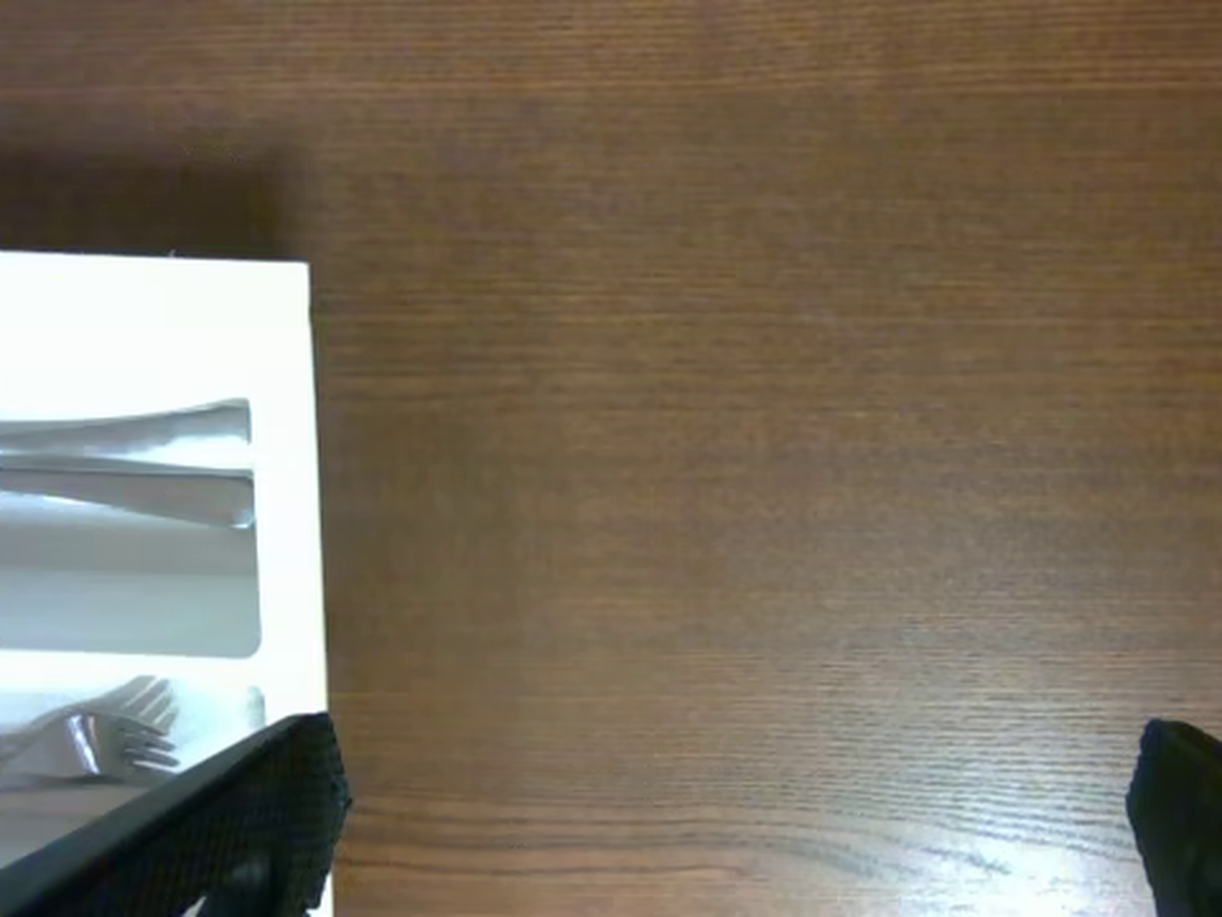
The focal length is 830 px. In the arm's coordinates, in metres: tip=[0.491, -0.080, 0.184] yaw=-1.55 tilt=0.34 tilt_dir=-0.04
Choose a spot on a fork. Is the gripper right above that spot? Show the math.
Fork: pixel (87, 747)
Going straight down, the gripper lands at: (720, 505)
Gap right in the picture ≈ -0.223 m
Gap up in the picture ≈ -0.087 m
Picture right, in the arm's axes = (cos(yaw), sin(yaw)) = (cos(-1.55), sin(-1.55)) = (0.021, -1.000)
Picture up, in the arm's axes = (-sin(yaw), cos(yaw)) = (1.000, 0.021)
Move = gap right × picture right + gap up × picture up = -0.223 × (0.021, -1.000) + (-0.087) × (1.000, 0.021) = (-0.092, 0.221) m
Goal = tip + move = (0.491, -0.080) + (-0.092, 0.221) = (0.399, 0.141) m
Length of the move = √((-0.092)² + 0.221²) = 0.239 m
Lined up (within 0.02 m)? 0.239 ≥ 0.02, so no
